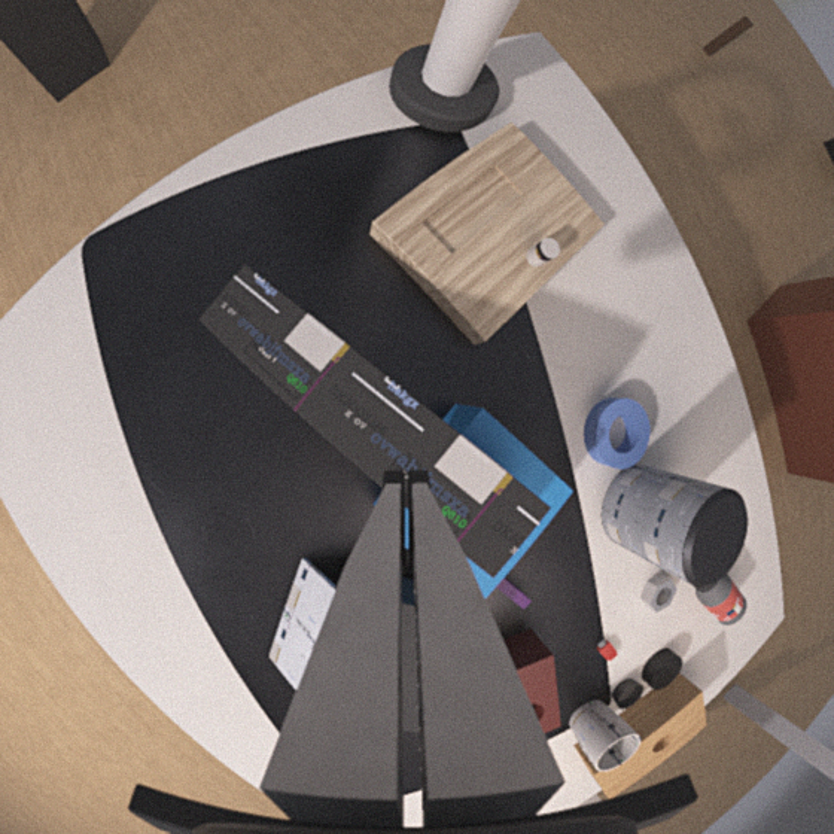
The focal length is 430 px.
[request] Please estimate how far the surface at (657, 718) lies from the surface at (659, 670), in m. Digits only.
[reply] 0.062
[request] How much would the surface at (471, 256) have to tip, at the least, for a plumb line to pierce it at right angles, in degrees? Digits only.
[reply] 0
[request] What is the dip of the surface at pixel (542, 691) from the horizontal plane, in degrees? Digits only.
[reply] 0
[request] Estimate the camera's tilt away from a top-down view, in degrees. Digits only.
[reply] 11
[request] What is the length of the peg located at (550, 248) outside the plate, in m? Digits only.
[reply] 0.023
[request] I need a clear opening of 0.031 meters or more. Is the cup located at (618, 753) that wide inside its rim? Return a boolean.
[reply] True
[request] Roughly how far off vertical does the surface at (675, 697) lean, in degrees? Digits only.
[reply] 0
